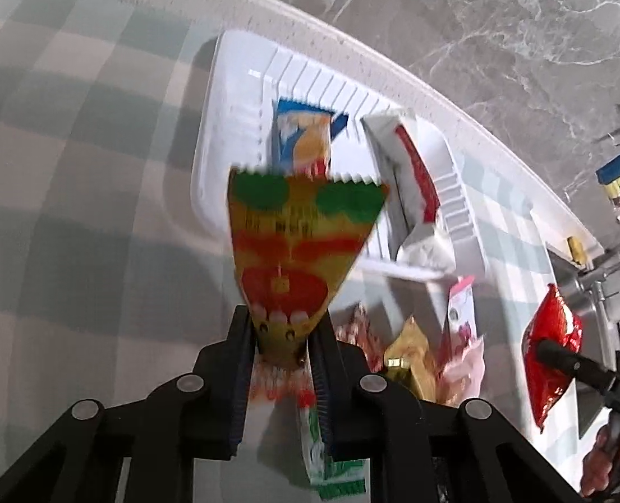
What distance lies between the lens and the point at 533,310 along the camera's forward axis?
19.31 inches

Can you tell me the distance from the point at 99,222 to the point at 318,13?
296mm

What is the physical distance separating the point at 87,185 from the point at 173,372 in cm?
12.4

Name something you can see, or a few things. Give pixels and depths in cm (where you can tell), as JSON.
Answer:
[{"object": "blue packet", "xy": [303, 139], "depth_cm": 26.0}, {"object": "orange snack packet", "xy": [297, 251]}, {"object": "red bag", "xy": [546, 321]}, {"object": "white tray", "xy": [224, 150], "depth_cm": 25.5}]

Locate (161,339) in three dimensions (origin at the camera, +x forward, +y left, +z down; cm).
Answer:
(17.2, 7.9, 4.9)

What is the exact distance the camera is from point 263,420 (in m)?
0.191

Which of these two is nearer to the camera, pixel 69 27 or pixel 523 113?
pixel 69 27

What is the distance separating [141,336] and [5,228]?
0.344 ft

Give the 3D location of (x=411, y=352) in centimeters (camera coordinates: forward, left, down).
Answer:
(24.0, -7.5, 7.4)

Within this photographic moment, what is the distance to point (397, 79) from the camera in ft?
1.226

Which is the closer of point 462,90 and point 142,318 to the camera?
point 142,318

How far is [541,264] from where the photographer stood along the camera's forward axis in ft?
1.957

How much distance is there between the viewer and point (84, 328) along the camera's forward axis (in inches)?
5.86

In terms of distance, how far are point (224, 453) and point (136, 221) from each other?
0.540ft

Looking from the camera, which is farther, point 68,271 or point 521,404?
point 521,404

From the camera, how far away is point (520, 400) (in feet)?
1.226

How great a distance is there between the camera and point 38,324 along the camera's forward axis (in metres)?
0.135

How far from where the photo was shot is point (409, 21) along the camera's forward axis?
0.313 metres
